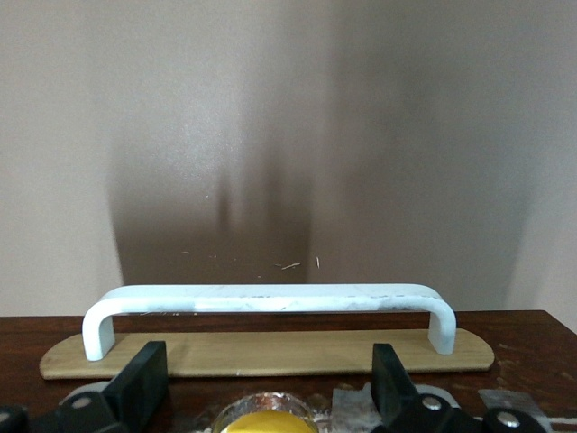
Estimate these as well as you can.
How much distance separates the camera from the white handle at (270,299)? 15.5 centimeters
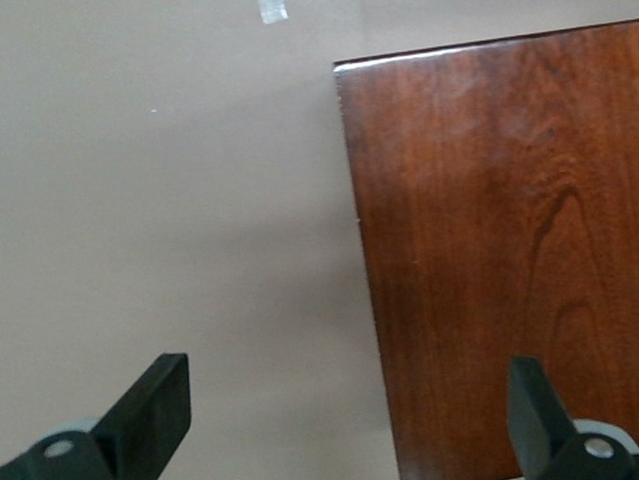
How much distance separates the camera from the box at (534,244)? 40.3 centimeters
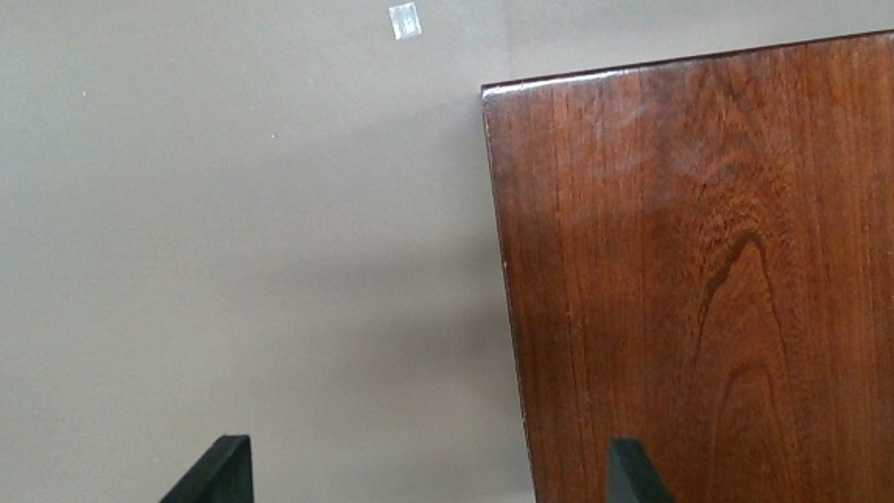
How much distance separates the camera from the dark wooden box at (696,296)? 39.0 centimeters
